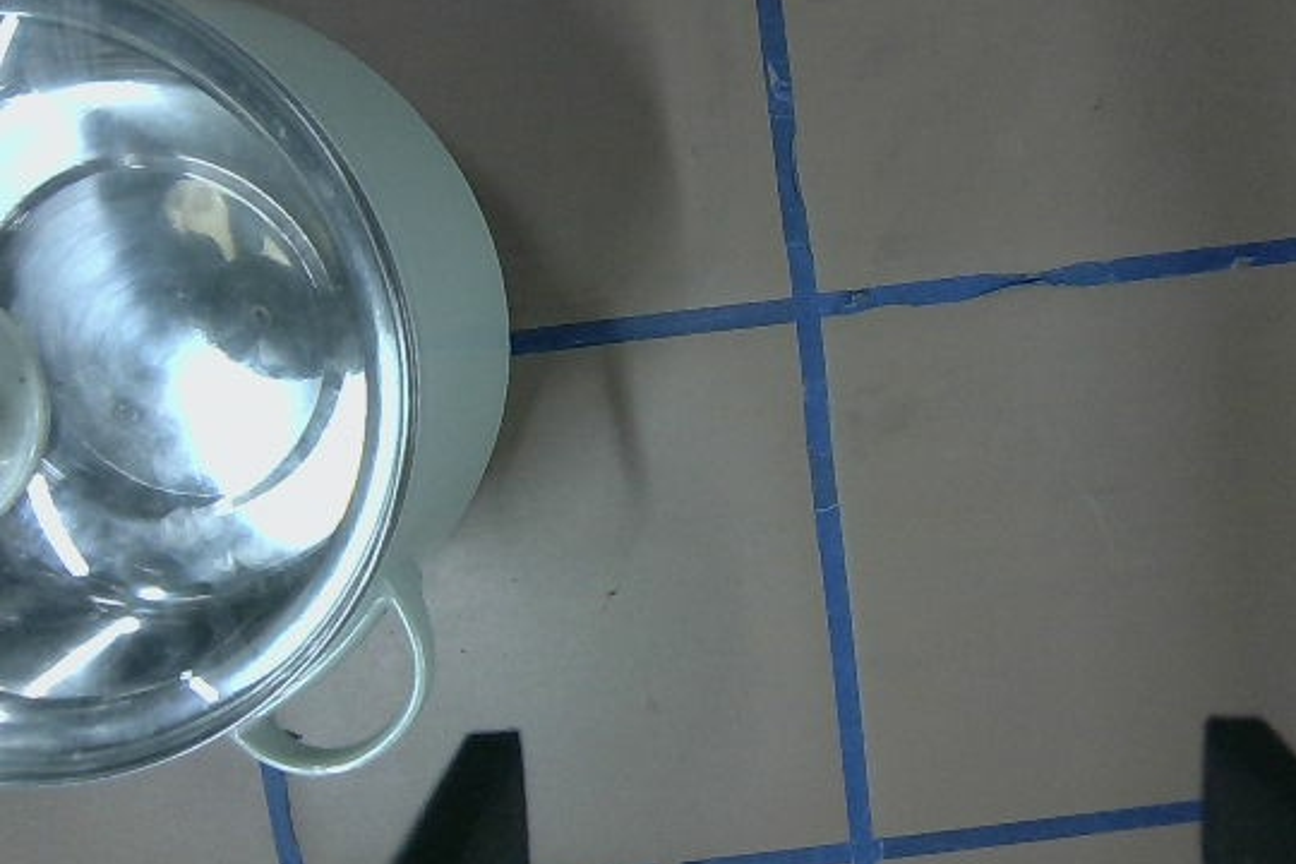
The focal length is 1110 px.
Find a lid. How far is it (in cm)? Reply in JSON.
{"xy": [205, 346], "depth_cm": 40.0}
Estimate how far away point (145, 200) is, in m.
0.388
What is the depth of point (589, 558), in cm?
46.0
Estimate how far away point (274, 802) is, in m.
0.472
